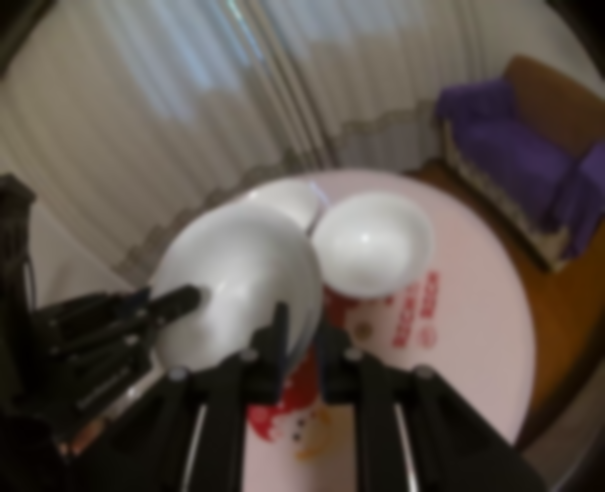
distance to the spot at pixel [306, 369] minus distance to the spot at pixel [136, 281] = -1.045m.
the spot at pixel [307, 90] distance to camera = 0.762m.
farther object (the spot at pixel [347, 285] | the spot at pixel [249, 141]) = The spot at pixel [249, 141].
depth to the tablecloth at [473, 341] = 0.151m.
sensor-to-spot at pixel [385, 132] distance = 0.992m.
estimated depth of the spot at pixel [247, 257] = 0.143m.
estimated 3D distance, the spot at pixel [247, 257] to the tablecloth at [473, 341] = 0.203m.
